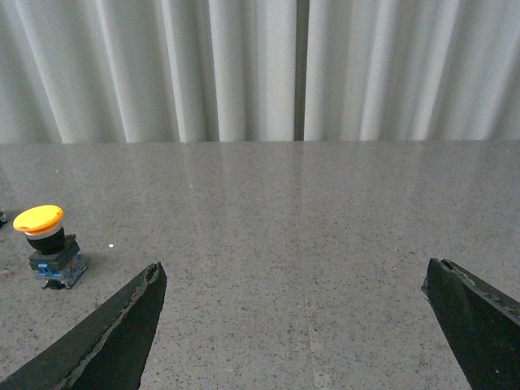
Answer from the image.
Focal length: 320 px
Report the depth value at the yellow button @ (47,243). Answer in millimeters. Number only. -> 290
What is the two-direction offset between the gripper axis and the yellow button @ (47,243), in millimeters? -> left 201 / down 111
